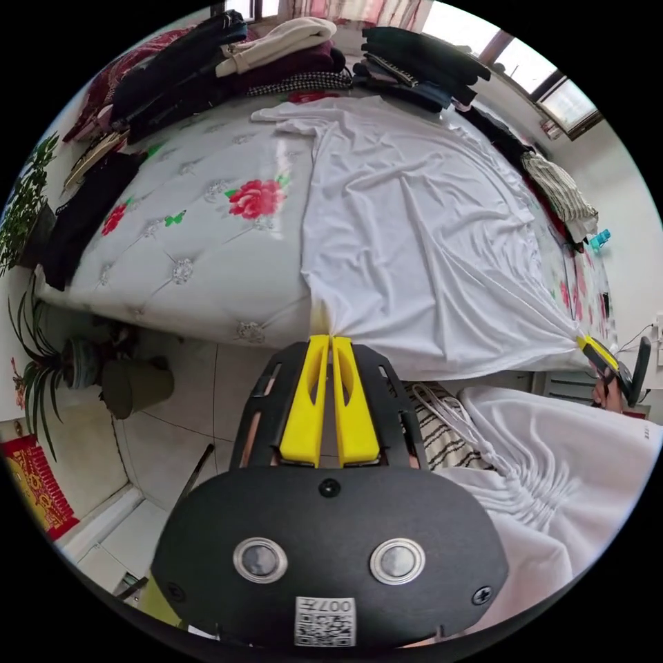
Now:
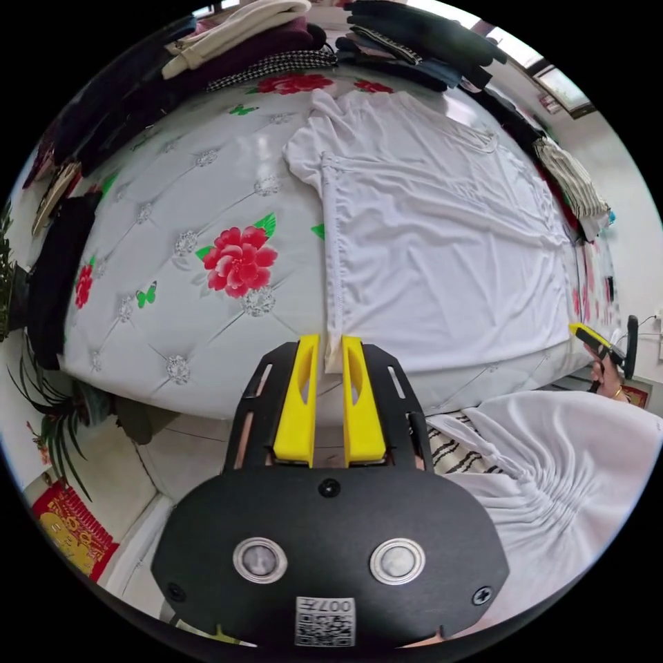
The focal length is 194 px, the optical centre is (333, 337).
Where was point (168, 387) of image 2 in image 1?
[168, 288]
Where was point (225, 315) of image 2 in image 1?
[237, 230]
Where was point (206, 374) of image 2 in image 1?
[206, 273]
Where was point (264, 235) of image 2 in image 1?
[279, 185]
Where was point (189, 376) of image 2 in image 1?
[190, 275]
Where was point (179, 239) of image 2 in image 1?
[213, 185]
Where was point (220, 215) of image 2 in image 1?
[249, 172]
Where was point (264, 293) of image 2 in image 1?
[272, 217]
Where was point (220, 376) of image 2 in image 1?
[218, 275]
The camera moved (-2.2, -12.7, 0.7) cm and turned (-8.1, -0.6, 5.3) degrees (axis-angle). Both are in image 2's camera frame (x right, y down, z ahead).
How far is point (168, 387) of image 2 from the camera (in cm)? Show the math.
In image 1: (168, 288)
Lens distortion: too large to triangulate
Estimated depth: about 17.3 cm
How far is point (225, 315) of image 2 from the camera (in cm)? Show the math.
In image 1: (237, 230)
Lens distortion: too large to triangulate
Estimated depth: about 17.7 cm
